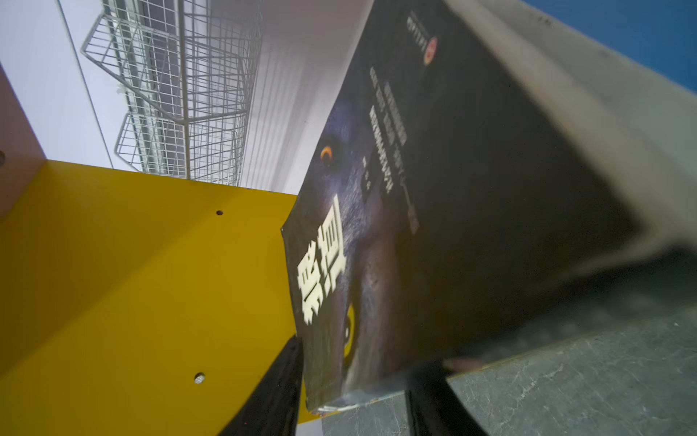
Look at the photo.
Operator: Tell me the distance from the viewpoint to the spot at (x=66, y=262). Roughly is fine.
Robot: 0.16 m
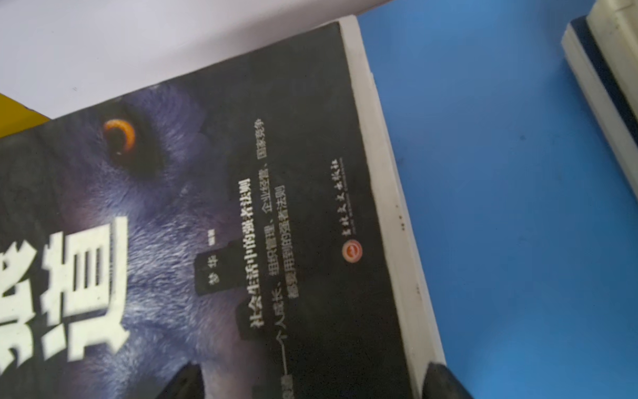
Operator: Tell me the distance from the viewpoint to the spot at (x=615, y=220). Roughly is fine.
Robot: 0.14 m
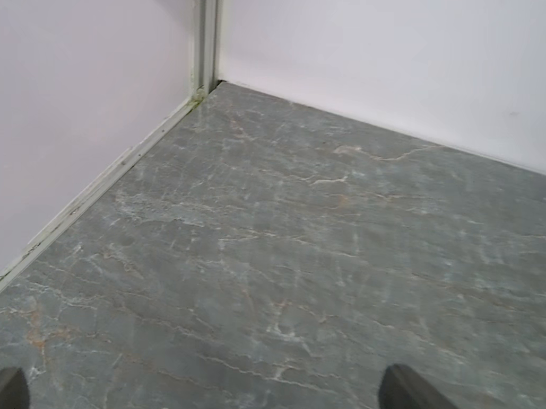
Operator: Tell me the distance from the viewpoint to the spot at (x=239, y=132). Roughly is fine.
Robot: 0.46 m
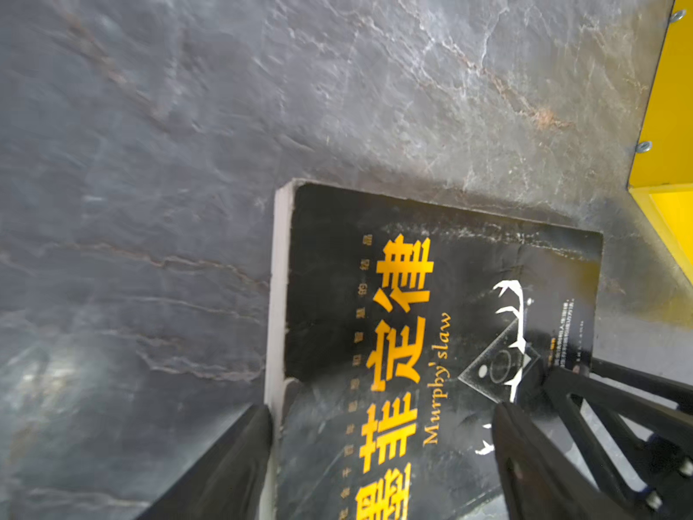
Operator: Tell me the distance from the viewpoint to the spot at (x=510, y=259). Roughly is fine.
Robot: 0.14 m
